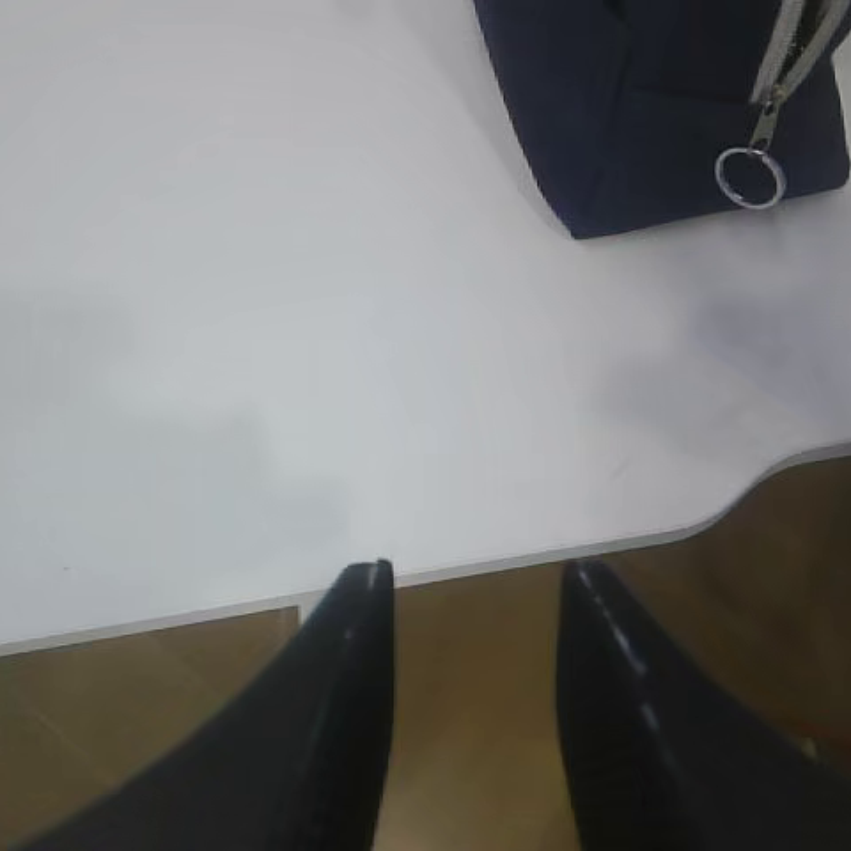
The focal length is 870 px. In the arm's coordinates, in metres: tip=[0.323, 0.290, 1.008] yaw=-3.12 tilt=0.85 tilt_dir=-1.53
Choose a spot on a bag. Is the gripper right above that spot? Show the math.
Bag: pixel (660, 110)
Spot straight below the gripper: (485, 781)
Gap right in the image ≈ 0.072 m
Gap up in the image ≈ 0.239 m
Image right, in the arm's axes = (cos(yaw), sin(yaw)) = (cos(-3.12), sin(-3.12)) = (-1.000, -0.022)
Image up, in the arm's axes = (-sin(yaw), cos(yaw)) = (0.022, -1.000)
Move = gap right × image right + gap up × image up = 0.072 × (-1.000, -0.022) + 0.239 × (0.022, -1.000) = (-0.067, -0.241) m
Target = tip + move = (0.323, 0.290) + (-0.067, -0.241) = (0.256, 0.049) m
Length of the move = √((-0.067)² + (-0.241)²) = 0.250 m
Lined up (within 0.02 m)? 0.250 ≥ 0.02, so no
